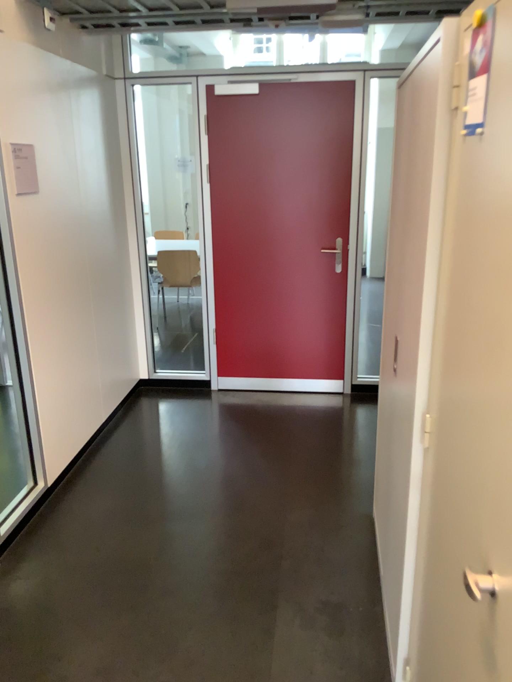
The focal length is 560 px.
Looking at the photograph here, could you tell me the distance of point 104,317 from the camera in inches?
138

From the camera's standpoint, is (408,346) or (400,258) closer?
(408,346)

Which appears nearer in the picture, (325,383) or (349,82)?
(349,82)

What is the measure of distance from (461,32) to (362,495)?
221 cm

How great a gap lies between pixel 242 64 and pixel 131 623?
3065 mm

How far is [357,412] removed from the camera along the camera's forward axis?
3854 mm

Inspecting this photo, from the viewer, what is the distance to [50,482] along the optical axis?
281 cm

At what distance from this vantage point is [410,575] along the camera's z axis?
5.00ft

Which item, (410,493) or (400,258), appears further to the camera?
(400,258)

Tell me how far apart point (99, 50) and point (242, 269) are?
1.59 meters

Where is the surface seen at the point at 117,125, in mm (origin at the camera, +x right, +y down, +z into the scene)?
(-869, -1317, 3564)

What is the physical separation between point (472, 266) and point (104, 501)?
7.61 ft

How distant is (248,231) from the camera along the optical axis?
386 centimetres

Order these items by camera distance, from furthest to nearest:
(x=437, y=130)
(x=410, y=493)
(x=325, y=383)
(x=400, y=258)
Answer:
(x=325, y=383) > (x=400, y=258) > (x=410, y=493) > (x=437, y=130)

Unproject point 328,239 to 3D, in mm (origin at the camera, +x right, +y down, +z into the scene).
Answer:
(496, -636, 3826)

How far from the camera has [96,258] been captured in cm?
336

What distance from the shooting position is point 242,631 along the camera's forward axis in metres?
2.01

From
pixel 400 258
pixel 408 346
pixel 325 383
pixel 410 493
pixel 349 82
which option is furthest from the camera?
pixel 325 383

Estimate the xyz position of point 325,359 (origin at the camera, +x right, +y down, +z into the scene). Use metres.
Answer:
(0.51, 0.19, 4.09)

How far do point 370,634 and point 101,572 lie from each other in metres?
1.09

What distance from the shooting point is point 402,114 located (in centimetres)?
192

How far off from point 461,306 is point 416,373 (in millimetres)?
374

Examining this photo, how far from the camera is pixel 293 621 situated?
2055 mm
